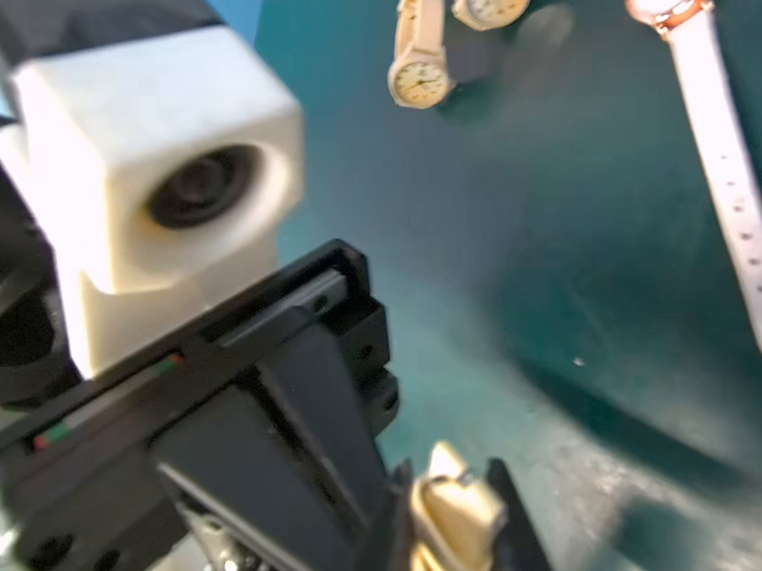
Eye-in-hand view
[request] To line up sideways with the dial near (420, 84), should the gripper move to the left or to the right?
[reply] left
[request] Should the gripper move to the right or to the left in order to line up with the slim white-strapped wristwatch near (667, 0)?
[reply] right
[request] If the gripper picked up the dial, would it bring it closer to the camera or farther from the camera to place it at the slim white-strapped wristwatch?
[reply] closer
